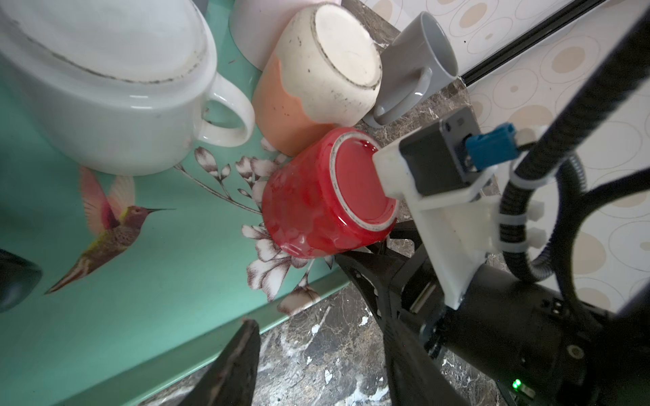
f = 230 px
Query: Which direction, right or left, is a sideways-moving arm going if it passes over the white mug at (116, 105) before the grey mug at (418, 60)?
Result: Right.
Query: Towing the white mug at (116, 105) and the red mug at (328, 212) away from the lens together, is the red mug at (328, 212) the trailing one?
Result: No.
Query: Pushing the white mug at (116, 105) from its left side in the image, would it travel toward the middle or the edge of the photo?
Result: The middle.
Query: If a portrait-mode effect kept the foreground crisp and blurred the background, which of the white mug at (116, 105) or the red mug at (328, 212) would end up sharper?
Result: The white mug.
